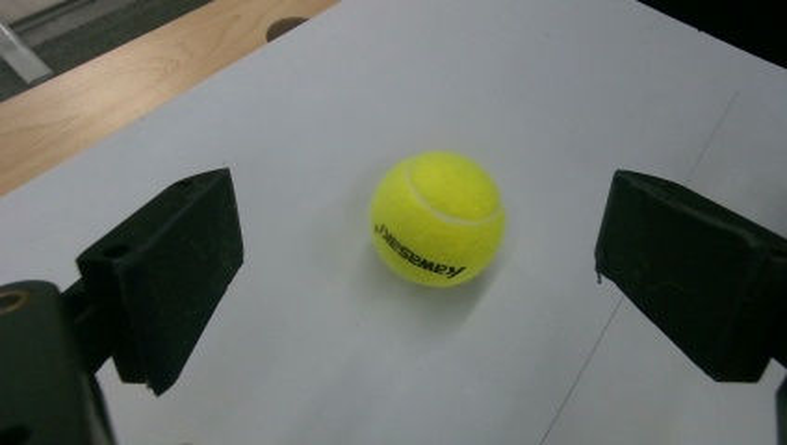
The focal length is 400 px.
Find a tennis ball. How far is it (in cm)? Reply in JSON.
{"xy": [438, 214], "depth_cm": 17.2}
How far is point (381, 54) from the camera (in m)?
0.314
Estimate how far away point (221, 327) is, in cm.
19.9
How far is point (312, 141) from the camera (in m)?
0.264
